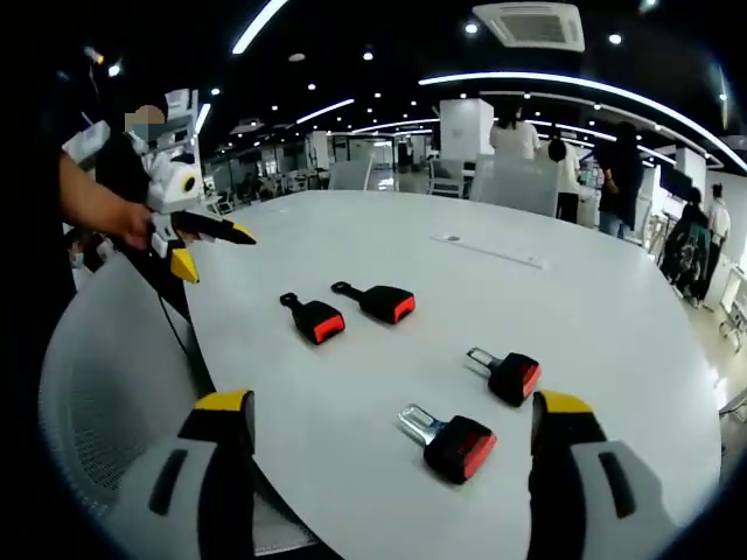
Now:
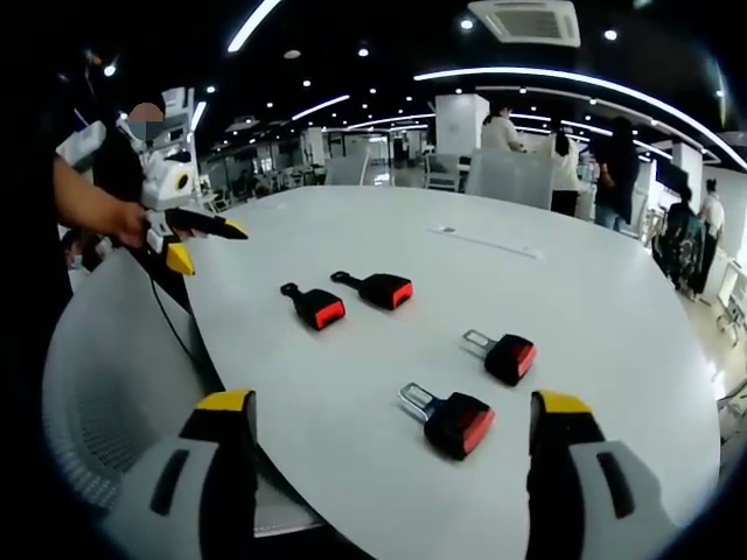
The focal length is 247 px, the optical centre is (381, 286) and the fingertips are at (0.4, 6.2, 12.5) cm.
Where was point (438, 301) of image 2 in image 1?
[441, 314]
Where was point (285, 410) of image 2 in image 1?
[283, 426]
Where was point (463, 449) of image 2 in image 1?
[464, 474]
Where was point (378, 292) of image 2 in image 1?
[380, 305]
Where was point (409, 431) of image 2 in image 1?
[408, 453]
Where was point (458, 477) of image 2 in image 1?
[457, 501]
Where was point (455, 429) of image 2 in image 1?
[455, 453]
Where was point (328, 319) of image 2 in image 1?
[328, 333]
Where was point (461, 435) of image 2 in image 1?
[462, 460]
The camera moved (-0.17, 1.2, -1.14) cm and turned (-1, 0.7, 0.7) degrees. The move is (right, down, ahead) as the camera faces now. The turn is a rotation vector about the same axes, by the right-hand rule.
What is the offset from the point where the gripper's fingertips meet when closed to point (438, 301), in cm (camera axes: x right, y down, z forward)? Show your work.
Match in image 1: (441, 314)
Lens distortion: small
Corrected for the turn = (441, 314) rotated by (1, -0.7, -0.7) degrees = (438, 309)
Shift in y = 309 − 301 = 8 px, too small to triangulate
Estimated depth ≈ 36.6 cm
Right of the camera = (x − centre x) × depth / focal length = (438 − 381) × 36.6 / 247 = 8.4 cm
Down from the camera = (y − centre y) × depth / focal length = (301 − 286) × 36.6 / 247 = 2.2 cm
From the fingertips = (right, down, depth) − fingertips = (8.4, 2.2, 36.6) − (0.4, 6.2, 12.5) = (8.0, -4.0, 24.1) cm
If I closed now, would that point be between the fingertips? no
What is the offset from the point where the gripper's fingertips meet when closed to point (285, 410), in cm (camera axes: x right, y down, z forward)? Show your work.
Match in image 1: (283, 426)
Lens distortion: too large to triangulate
Estimated depth ≈ 21.3 cm
Right of the camera ≈ -9.7 cm
Down from the camera ≈ 12.5 cm
From the fingertips = (right, down, depth) − fingertips = (-9.7, 12.5, 21.3) − (0.4, 6.2, 12.5) = (-10.1, 6.3, 8.8) cm
If I closed now, would that point be between the fingertips? no
